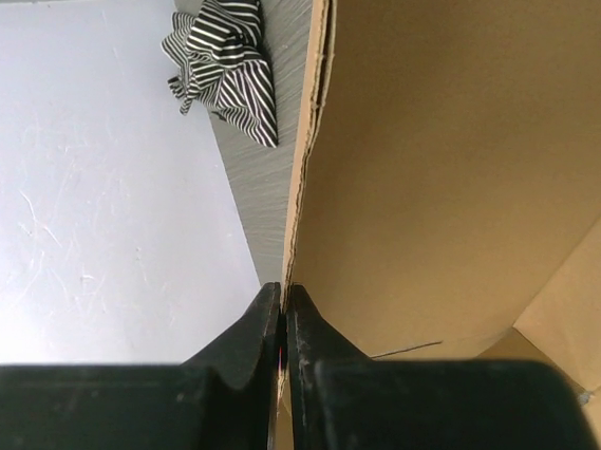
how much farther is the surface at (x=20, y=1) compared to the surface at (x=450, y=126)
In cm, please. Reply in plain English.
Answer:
From the viewpoint, the surface at (x=20, y=1) is farther than the surface at (x=450, y=126) by approximately 45.4 cm.
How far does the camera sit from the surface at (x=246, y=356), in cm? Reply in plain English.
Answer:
The surface at (x=246, y=356) has a depth from the camera of 8.1 cm.
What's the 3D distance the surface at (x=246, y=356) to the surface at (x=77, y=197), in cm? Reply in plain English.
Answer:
The 3D distance between the surface at (x=246, y=356) and the surface at (x=77, y=197) comes to 66.2 cm.
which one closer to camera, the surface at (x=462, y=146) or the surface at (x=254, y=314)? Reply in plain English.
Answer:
Of the surface at (x=462, y=146) and the surface at (x=254, y=314), the one in front from the camera's view is the surface at (x=254, y=314).
